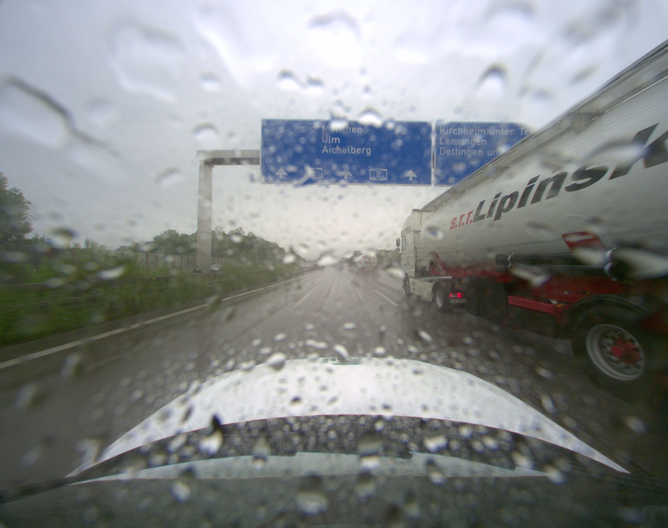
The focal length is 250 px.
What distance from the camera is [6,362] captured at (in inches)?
160

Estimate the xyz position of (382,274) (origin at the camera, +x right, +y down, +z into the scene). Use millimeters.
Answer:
(6261, 1686, 35621)

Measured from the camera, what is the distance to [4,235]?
23430 mm

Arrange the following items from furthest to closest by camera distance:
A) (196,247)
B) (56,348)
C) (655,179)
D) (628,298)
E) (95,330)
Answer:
1. (196,247)
2. (95,330)
3. (56,348)
4. (628,298)
5. (655,179)

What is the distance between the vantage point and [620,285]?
318cm

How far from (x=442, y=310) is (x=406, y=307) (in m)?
1.77

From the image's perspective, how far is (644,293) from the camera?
9.50 ft

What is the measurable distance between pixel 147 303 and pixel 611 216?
10.9 metres

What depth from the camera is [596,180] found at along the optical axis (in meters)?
2.91

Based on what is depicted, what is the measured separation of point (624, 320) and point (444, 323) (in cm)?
390

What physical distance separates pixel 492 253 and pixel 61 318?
9.79 meters

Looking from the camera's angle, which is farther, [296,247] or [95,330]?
[296,247]

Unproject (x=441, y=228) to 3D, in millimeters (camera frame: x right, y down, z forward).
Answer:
(3074, -1006, 7468)

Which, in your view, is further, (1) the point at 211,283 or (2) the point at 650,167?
(1) the point at 211,283

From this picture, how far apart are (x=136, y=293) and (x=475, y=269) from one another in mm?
9981

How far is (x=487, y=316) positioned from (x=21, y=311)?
9.63 m

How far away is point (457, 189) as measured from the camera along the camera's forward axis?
7.14m

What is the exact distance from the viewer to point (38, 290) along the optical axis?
562cm

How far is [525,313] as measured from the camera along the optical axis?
4059mm

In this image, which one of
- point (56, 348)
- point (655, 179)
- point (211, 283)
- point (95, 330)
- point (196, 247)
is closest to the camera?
point (655, 179)

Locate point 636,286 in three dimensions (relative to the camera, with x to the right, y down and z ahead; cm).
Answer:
(355, 29, 297)

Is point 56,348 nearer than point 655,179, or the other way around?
point 655,179

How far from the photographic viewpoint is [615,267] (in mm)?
2914
